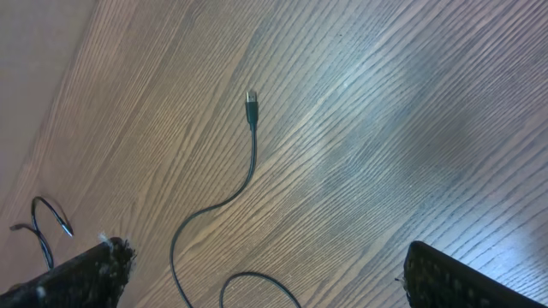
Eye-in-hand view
| depth to the spot at <349, 214> | 337 mm |
| nearest pick (the spot at <475, 232>, the spot at <26, 198>) | The spot at <475, 232> |
| the spot at <441, 228> or the spot at <179, 47> in front | The spot at <441, 228> |
